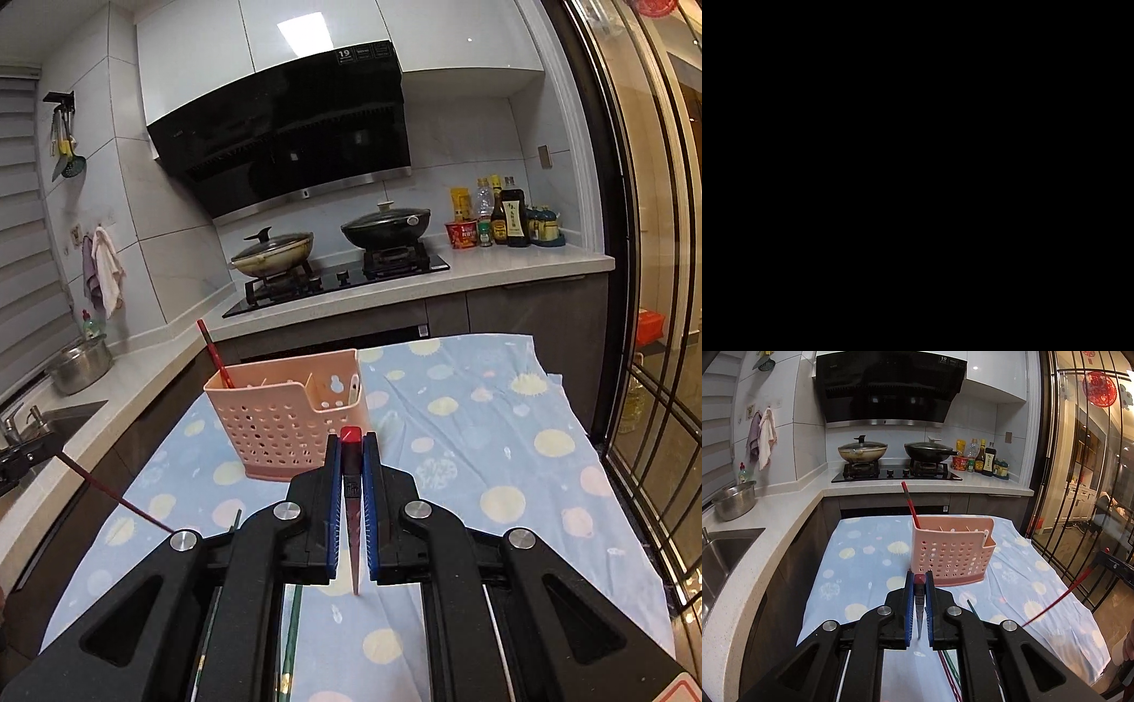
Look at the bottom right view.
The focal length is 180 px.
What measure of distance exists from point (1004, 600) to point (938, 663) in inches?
8.55

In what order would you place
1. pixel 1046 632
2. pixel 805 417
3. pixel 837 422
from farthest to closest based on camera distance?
pixel 837 422 → pixel 805 417 → pixel 1046 632

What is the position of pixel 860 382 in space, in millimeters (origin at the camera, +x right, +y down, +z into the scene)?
(-335, -847, 750)

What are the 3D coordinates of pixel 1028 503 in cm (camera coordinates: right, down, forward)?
(80.4, -16.9, 111.5)

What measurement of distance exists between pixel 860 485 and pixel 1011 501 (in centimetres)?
93.4

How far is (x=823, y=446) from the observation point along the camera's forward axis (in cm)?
110.0

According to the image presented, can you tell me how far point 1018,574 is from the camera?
430mm

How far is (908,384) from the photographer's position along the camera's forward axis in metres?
0.824

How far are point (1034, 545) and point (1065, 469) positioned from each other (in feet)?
4.973

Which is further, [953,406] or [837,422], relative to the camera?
[953,406]

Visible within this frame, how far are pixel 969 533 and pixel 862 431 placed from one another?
4.062 ft

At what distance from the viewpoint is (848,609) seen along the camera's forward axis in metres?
0.311

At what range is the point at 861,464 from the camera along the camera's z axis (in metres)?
1.072

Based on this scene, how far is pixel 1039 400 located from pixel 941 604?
1.429 meters

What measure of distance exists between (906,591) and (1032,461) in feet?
4.365

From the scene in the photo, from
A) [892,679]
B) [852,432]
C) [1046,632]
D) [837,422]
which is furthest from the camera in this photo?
[852,432]

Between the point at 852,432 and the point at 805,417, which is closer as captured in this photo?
the point at 805,417

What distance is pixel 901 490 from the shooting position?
0.876 meters

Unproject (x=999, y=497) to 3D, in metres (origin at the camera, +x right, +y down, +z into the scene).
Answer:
(0.513, -0.183, 1.031)

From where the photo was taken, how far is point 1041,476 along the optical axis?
3.394 feet

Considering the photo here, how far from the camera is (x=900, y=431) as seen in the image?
1.243m

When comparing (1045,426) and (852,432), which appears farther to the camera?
(852,432)

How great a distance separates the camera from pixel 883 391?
2.928ft
